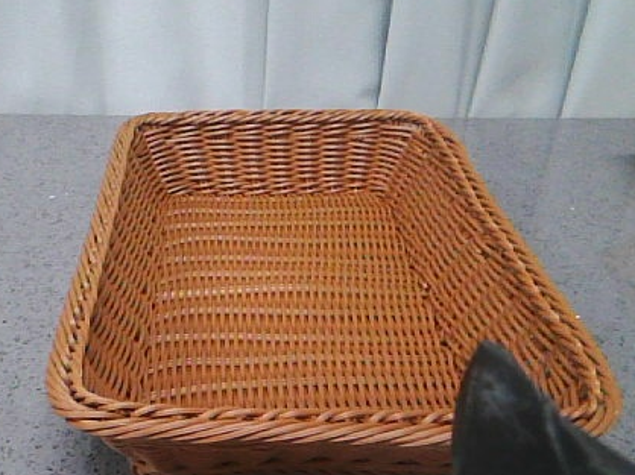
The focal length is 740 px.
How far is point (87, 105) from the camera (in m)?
0.748
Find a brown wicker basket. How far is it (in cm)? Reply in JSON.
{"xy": [321, 284], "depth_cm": 47.5}
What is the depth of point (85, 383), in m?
0.319
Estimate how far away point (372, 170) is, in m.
0.580
